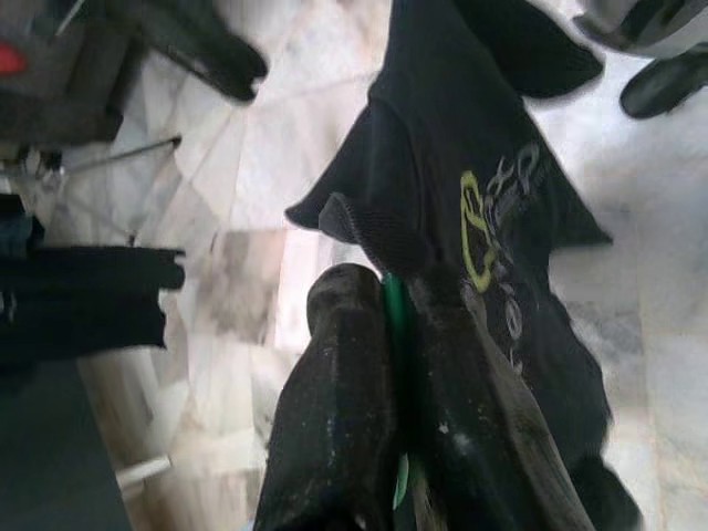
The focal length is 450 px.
From the lens, the surface at (266, 320) is about 115.3 cm away.
The depth of the surface at (599, 116) is 67.2 cm.
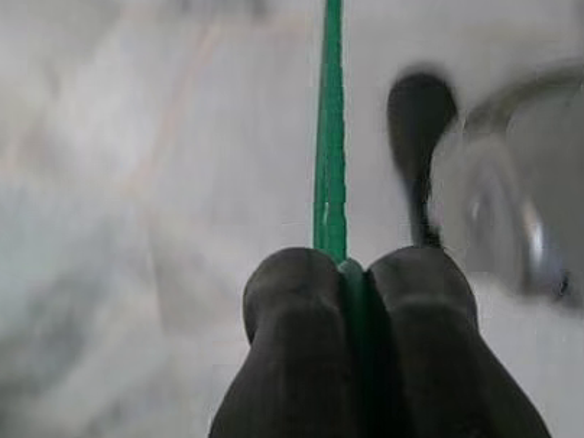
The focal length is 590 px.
From the lens, the surface at (288, 20) is about 58.8 cm away.
The depth of the surface at (194, 224) is 63.5 cm.
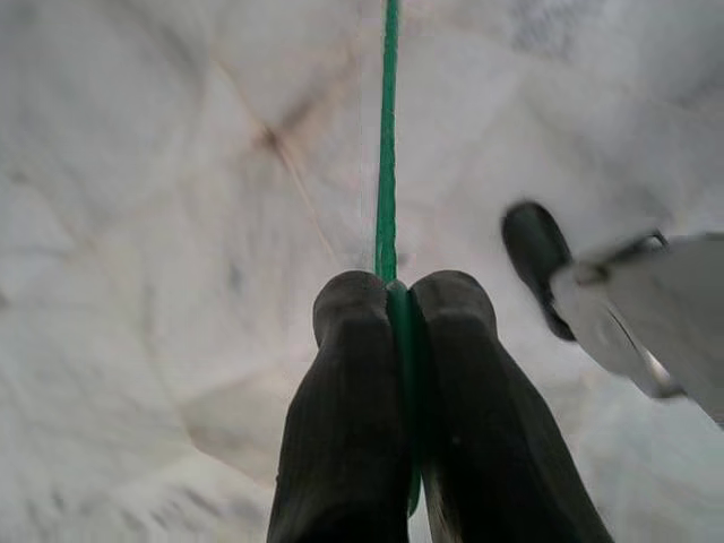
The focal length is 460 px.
From the lens, the surface at (104, 456) is about 83.6 cm away.
The depth of the surface at (415, 242) is 62.3 cm.
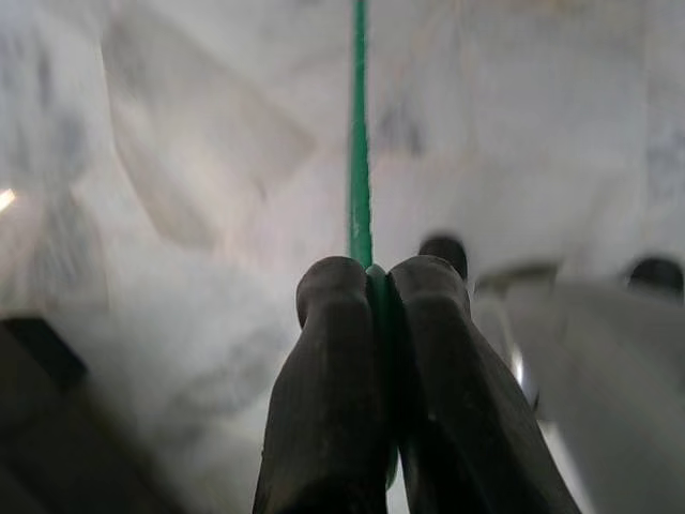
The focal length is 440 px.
From the lens, the surface at (108, 245) is about 66.8 cm away.
The depth of the surface at (5, 125) is 65.7 cm.
